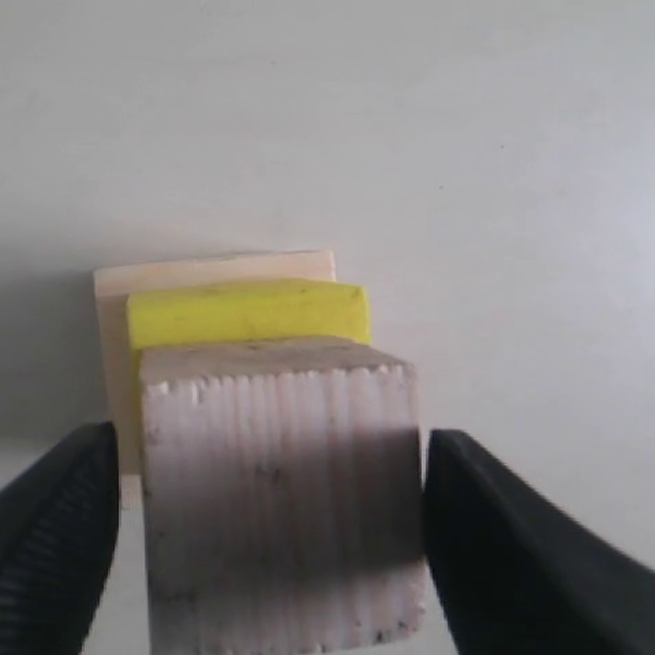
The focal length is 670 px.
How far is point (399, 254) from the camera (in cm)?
32.0
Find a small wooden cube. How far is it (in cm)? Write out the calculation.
Location: (281, 444)
Edge pixels: (145, 501), (419, 492)
Span in the image = √((419 - 145)² + (501 - 492)²) = 274 px
Actual span ≈ 4.7 cm
Distance = focal length · actual span / span in the image = 670 · 4.7 / 274 = 11.5 cm
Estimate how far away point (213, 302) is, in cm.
16.2
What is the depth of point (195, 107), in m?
0.295
